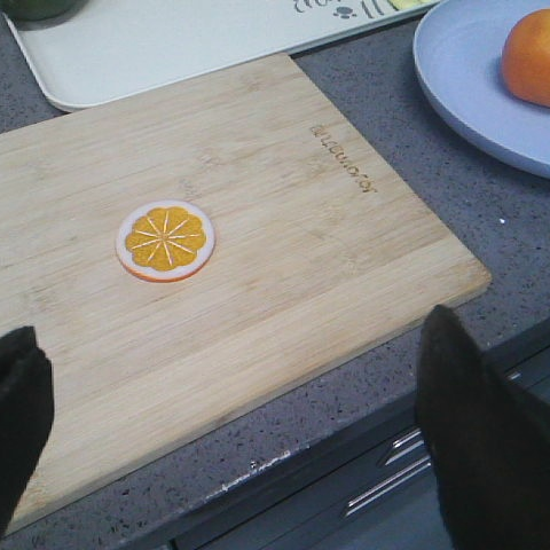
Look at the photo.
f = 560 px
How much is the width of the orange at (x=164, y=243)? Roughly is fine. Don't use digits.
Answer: Six centimetres
